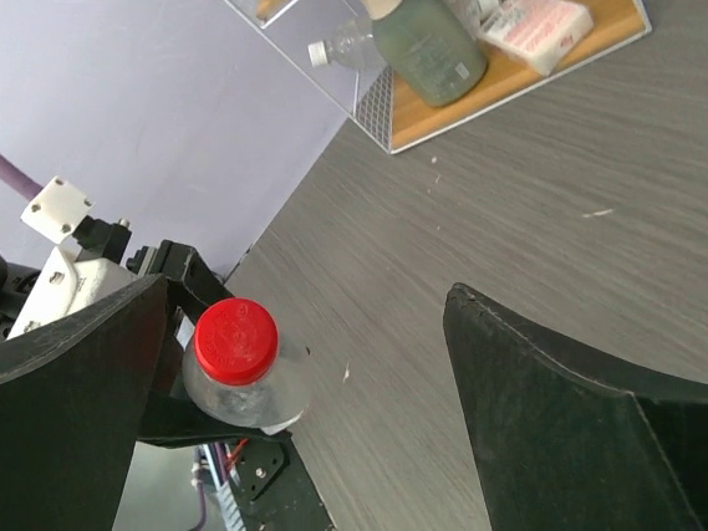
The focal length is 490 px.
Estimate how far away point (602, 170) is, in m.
0.42
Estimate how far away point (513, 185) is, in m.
0.48
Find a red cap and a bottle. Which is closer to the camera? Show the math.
Red cap: pixel (237, 337), depth ≈ 18.0 cm
Bottle: pixel (422, 39), depth ≈ 51.4 cm
Compare the depths: 18.0 < 51.4
Answer: red cap
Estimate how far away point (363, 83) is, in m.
0.75
